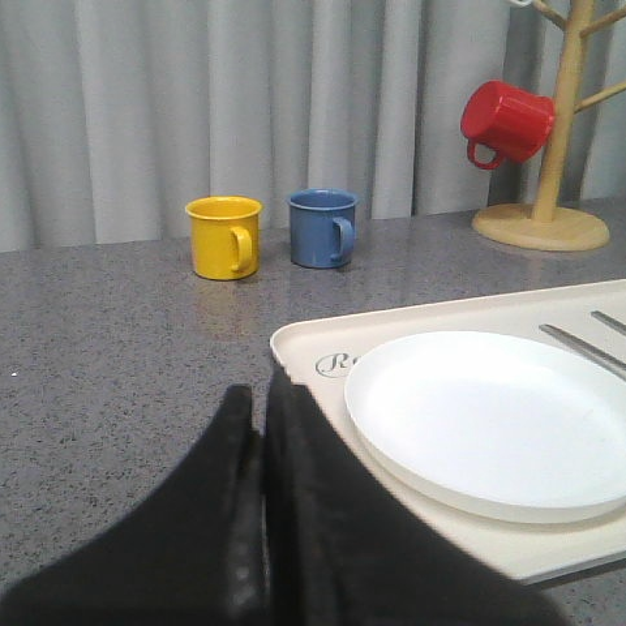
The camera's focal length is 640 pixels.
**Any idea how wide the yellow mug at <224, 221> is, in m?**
0.068m

